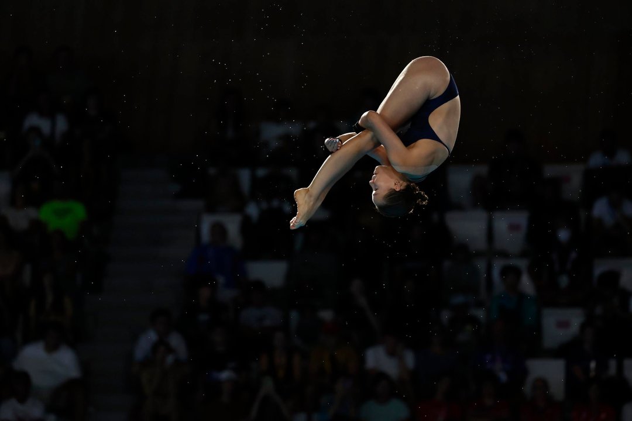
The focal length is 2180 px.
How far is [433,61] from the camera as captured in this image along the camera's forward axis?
1283 centimetres

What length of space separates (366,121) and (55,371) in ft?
25.2

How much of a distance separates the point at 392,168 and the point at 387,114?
53 centimetres

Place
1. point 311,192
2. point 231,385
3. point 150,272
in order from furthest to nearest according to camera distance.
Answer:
point 150,272
point 231,385
point 311,192

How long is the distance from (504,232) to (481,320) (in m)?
1.56

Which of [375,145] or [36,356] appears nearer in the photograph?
[375,145]

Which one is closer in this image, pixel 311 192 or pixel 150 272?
pixel 311 192

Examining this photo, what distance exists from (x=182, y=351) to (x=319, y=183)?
7.39 meters

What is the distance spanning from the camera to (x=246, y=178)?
21984 mm

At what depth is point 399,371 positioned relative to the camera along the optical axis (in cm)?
1873

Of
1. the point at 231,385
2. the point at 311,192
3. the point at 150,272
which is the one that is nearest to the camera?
the point at 311,192

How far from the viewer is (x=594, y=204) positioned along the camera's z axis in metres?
21.3

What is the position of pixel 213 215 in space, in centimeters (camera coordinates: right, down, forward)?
(-100, 5, 2128)

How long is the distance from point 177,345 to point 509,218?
371cm

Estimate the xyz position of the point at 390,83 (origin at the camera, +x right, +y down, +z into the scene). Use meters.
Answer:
(0.83, -1.42, 24.34)

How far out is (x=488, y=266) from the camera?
20.5m

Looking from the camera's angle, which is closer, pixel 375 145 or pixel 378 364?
pixel 375 145

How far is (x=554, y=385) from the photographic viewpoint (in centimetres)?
1895

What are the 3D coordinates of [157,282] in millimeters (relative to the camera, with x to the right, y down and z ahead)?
(-1558, 706, 21500)

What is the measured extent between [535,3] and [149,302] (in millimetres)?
6040

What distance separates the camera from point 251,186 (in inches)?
859

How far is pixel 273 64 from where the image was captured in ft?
81.3

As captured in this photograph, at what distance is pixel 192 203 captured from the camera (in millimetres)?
22922
